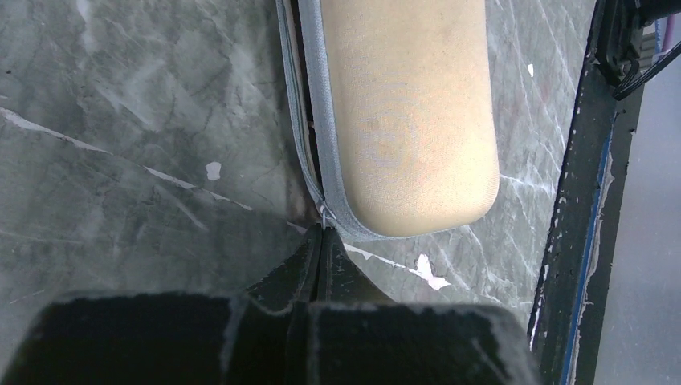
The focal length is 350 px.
true distance the spot at (642,214) to the flat beige oval sleeve at (406,119)	42.0 centimetres
farther from lens, the spot at (600,167) or the flat beige oval sleeve at (406,119)	The spot at (600,167)
the spot at (506,46) depth	24.1 centimetres
the spot at (642,214) range from camera	38.6 centimetres
